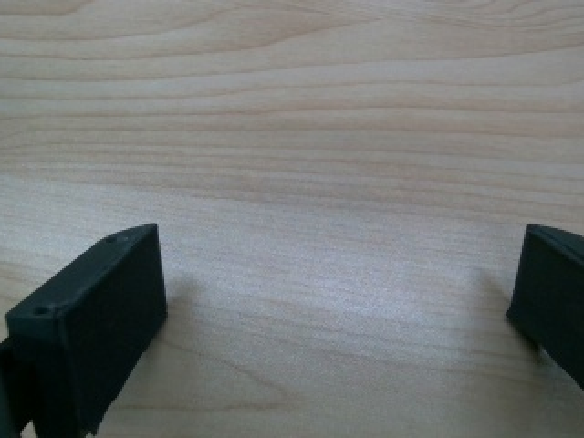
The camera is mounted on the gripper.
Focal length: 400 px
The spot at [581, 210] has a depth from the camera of 11.0 centimeters.
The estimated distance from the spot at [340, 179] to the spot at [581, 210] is 6.9 centimeters.
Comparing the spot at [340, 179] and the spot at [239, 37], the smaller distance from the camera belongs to the spot at [340, 179].
